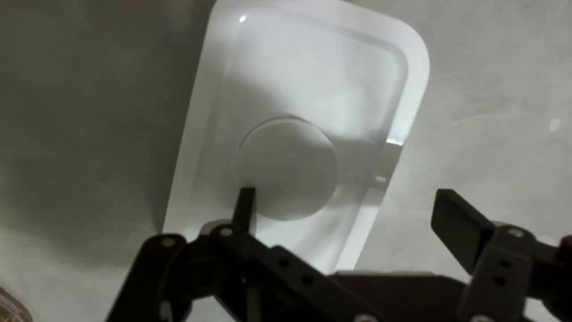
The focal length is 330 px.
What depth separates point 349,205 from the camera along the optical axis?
0.188 metres

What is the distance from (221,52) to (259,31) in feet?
0.067

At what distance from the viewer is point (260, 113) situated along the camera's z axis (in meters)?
0.168

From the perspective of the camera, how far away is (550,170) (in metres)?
0.218

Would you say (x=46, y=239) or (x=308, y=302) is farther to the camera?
(x=46, y=239)

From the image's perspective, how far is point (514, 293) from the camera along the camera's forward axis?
0.080 meters

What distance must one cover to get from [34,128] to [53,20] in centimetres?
5.8

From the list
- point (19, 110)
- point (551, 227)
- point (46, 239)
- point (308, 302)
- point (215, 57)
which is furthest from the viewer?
point (551, 227)

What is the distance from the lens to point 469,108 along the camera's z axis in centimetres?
20.1

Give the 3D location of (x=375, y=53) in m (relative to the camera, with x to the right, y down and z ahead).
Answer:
(0.044, -0.055, 0.165)

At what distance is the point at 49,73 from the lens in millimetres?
172

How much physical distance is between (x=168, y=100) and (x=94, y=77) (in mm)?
39

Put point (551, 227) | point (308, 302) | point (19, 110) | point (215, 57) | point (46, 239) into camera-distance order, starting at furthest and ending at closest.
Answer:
point (551, 227), point (46, 239), point (19, 110), point (215, 57), point (308, 302)

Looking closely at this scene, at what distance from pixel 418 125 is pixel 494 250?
0.115m

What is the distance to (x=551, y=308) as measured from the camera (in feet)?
0.371

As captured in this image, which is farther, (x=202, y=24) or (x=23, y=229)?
(x=23, y=229)

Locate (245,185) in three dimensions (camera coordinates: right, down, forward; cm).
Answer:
(-2.0, 1.1, 15.8)

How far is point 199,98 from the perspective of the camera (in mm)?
160

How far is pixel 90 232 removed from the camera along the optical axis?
19.9 cm

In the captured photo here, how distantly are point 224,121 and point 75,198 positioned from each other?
10.3cm

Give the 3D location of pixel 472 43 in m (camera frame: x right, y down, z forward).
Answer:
(0.107, -0.069, 0.190)

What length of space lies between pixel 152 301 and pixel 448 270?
21.5 centimetres
